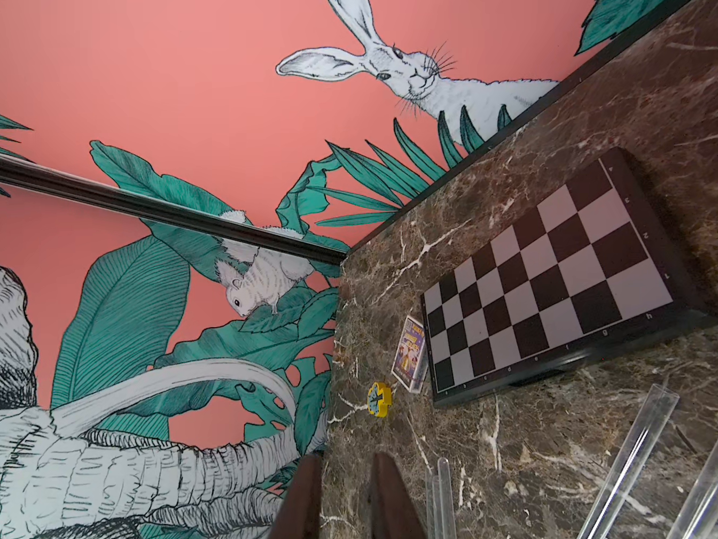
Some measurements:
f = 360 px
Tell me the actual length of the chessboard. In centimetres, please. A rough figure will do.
27cm

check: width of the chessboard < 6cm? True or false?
false

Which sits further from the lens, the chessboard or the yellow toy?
the yellow toy

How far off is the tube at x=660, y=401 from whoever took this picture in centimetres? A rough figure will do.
25cm

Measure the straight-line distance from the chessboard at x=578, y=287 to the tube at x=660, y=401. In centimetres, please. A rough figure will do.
9cm

